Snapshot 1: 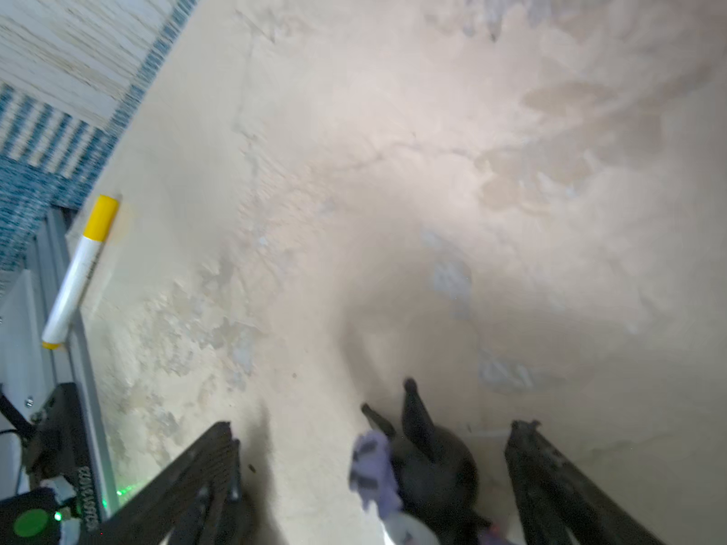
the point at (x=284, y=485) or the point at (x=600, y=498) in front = the point at (x=600, y=498)
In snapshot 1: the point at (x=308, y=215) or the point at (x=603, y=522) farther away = the point at (x=308, y=215)
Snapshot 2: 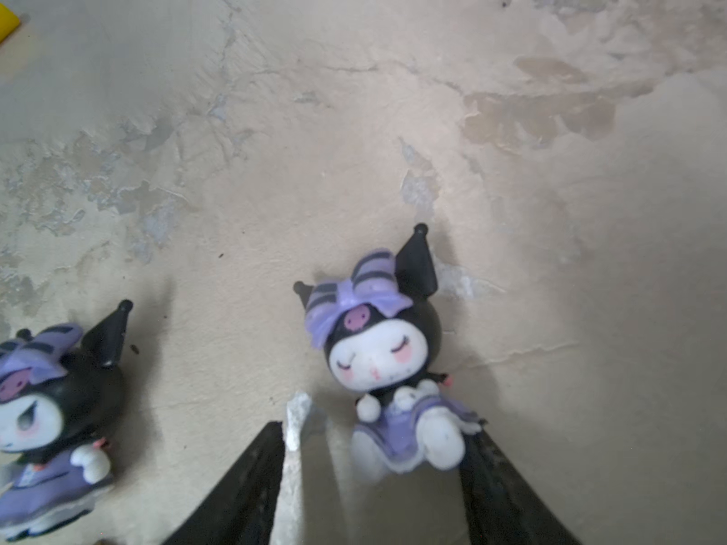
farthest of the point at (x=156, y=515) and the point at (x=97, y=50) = the point at (x=97, y=50)
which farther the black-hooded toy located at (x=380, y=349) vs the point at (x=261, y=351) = the point at (x=261, y=351)
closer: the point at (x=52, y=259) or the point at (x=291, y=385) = the point at (x=291, y=385)
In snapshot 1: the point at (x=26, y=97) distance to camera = 304 mm
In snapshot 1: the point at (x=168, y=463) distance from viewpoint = 192 mm
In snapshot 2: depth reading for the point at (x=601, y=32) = 127 mm
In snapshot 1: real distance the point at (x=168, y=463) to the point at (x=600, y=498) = 222 mm
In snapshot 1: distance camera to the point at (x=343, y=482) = 132 mm
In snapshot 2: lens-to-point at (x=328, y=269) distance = 124 mm
